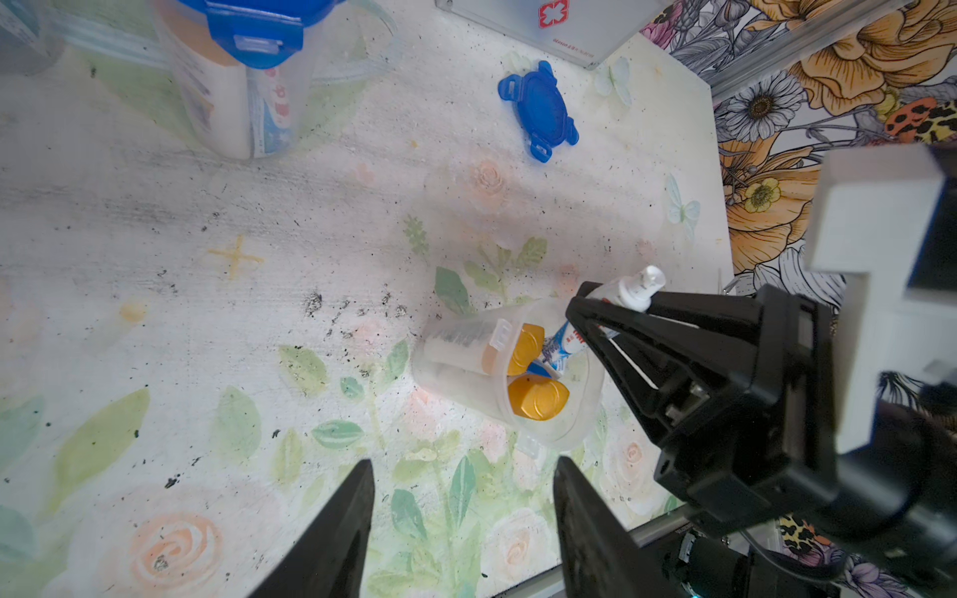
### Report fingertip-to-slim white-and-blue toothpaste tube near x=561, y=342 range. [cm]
approximately 12.9 cm

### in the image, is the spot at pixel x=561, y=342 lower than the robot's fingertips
no

